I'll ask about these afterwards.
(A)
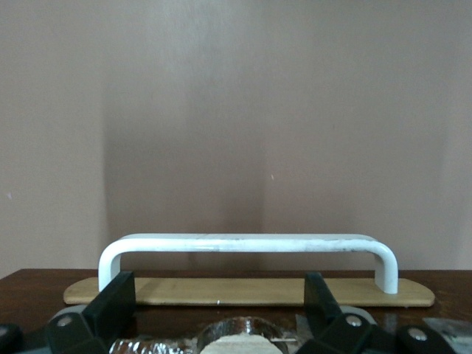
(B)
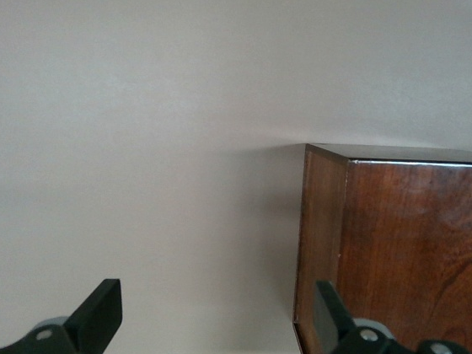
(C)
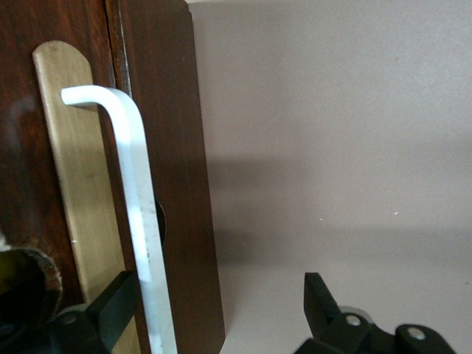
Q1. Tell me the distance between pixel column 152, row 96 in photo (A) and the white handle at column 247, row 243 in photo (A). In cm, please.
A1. 19.9

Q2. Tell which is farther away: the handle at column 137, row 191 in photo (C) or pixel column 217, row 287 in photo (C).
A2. pixel column 217, row 287 in photo (C)

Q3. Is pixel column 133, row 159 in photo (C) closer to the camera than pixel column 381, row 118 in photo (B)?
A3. Yes.

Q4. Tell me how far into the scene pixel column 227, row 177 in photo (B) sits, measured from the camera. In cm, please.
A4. 57.9

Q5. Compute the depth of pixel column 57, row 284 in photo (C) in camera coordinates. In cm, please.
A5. 12.4

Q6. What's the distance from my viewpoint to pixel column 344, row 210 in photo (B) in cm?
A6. 37.2

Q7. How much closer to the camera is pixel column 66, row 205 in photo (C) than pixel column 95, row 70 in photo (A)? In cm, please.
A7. 16.1

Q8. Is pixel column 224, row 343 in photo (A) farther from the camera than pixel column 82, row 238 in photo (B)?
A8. No.

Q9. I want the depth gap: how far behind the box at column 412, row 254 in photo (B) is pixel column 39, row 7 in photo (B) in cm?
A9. 14.7

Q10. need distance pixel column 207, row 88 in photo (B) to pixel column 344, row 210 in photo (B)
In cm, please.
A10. 31.2

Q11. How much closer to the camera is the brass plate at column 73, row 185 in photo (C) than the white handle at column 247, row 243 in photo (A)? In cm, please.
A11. 3.3

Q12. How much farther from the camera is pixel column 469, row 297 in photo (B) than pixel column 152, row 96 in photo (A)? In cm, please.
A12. 10.2

